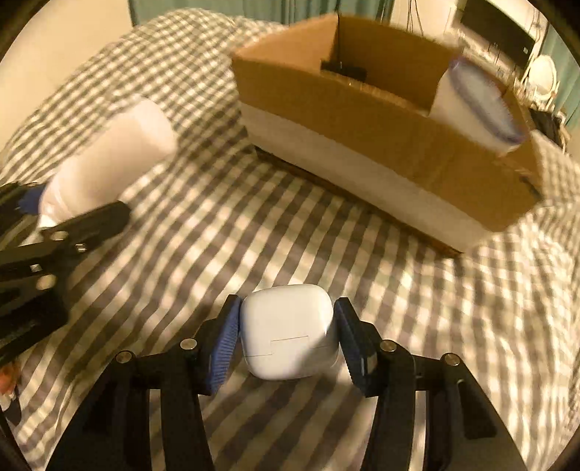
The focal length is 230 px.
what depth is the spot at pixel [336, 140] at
Around 12 cm

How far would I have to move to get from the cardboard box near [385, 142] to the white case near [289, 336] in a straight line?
Around 10 cm

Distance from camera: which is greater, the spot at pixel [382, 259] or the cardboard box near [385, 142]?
The spot at pixel [382, 259]

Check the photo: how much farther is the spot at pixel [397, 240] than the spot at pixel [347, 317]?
Around 7 cm

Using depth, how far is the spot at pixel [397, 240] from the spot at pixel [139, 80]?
Around 33 cm

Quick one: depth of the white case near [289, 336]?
Around 9 cm

